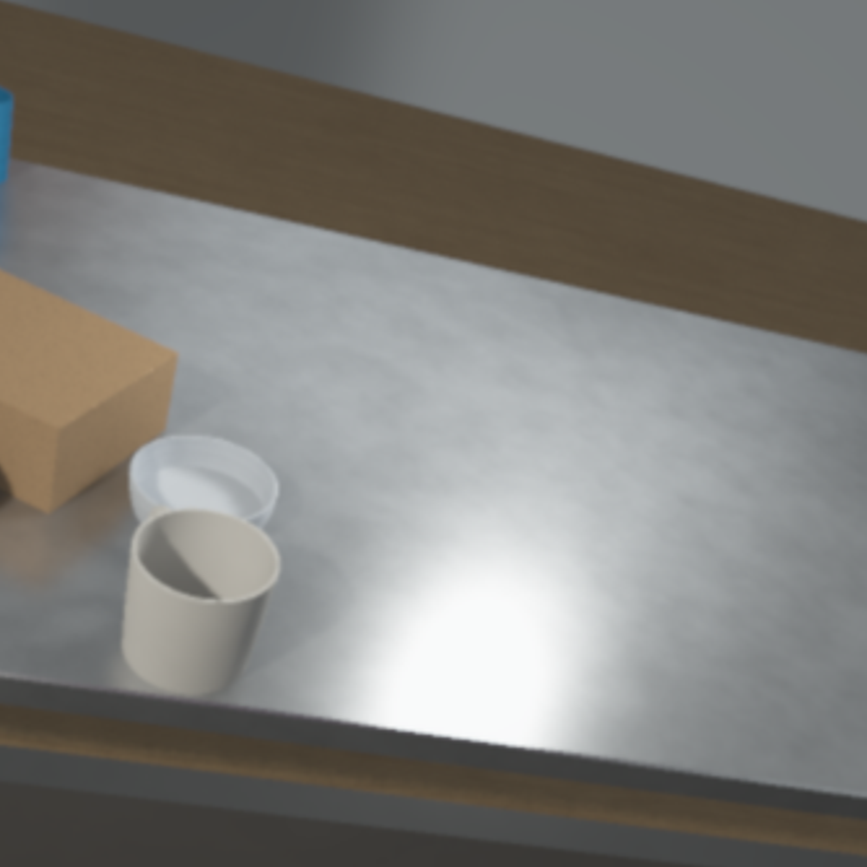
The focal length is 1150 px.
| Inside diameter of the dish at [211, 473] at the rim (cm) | 12 |
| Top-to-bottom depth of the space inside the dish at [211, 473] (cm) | 3 |
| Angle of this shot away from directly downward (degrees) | 60 |
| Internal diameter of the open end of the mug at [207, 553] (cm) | 10 |
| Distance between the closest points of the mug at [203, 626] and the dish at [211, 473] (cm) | 4 |
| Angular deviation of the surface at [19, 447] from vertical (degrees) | 0 |
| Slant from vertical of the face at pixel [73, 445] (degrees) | 0 |
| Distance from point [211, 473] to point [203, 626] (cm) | 27 |
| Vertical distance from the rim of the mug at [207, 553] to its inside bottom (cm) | 9 |
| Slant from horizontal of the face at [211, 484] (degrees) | 1 |
